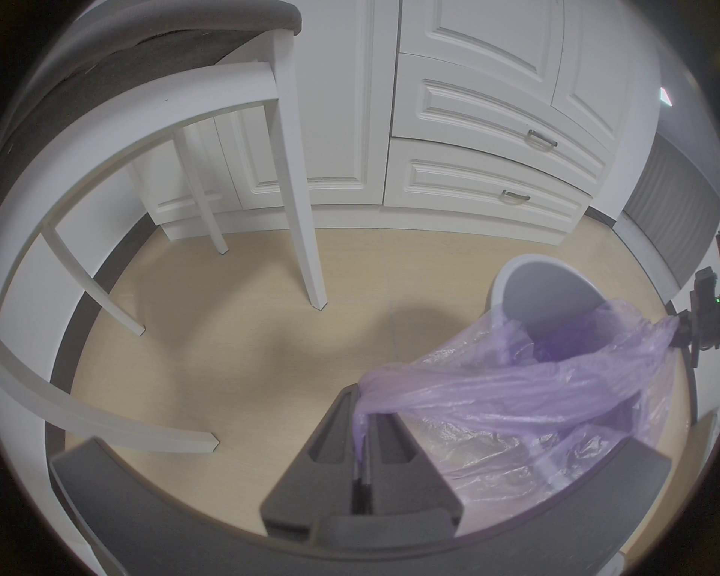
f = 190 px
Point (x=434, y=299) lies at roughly 16.6 inches from the camera.
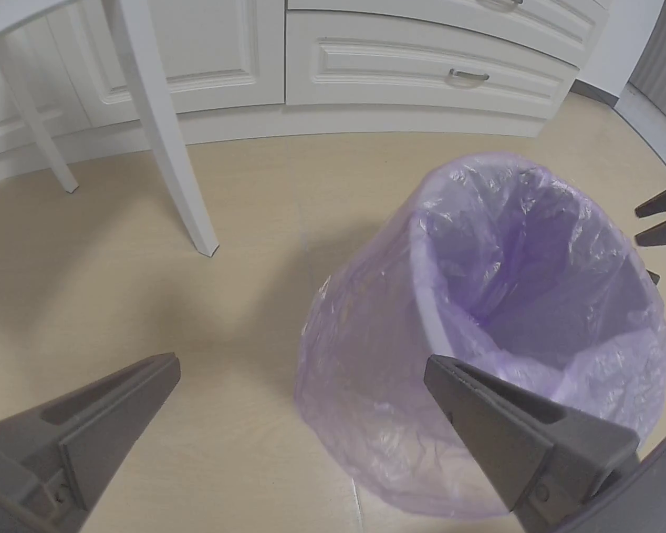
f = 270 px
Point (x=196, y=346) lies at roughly 12.7 inches from the camera.
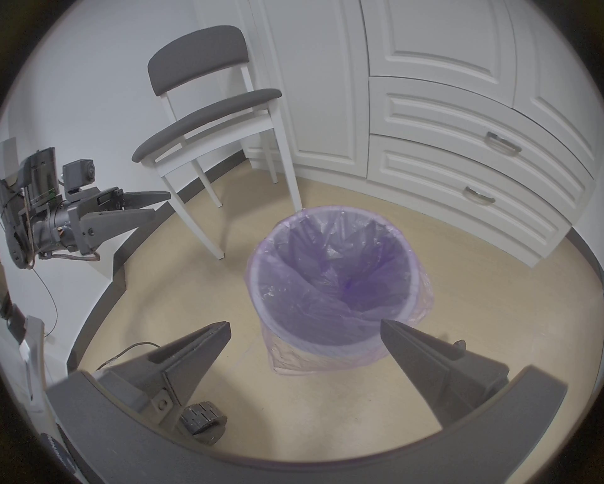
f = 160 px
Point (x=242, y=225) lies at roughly 26.7 inches from the camera.
